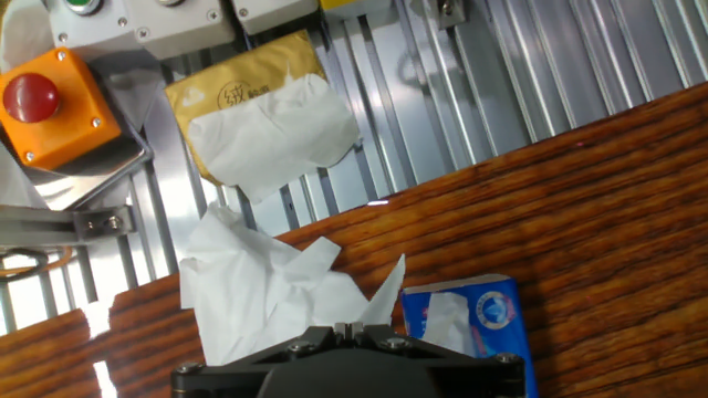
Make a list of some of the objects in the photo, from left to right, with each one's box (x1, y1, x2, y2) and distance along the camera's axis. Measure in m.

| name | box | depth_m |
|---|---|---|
| orange emergency stop button | [0, 48, 121, 169] | 0.388 |
| crumpled white tissue | [0, 0, 54, 74] | 0.416 |
| crumpled white tissue | [0, 144, 46, 208] | 0.463 |
| gold tissue packet | [165, 30, 326, 185] | 0.430 |
| crumpled white tissue | [180, 205, 405, 366] | 0.447 |
| crumpled white tissue | [188, 74, 360, 203] | 0.424 |
| blue tissue packet | [402, 274, 539, 398] | 0.411 |
| crumpled white tissue | [421, 293, 475, 356] | 0.388 |

